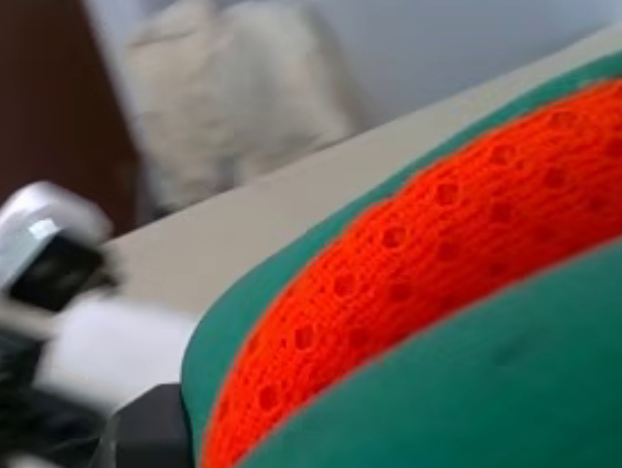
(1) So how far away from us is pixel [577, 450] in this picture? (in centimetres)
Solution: 5.4cm.
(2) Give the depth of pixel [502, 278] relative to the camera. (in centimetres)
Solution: 8.0cm.
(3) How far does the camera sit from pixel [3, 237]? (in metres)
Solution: 0.341m.
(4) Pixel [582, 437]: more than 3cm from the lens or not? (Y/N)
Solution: Y.
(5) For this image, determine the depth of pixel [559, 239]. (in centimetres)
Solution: 8.0cm.
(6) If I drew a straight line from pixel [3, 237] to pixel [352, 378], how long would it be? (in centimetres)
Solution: 30.0cm.
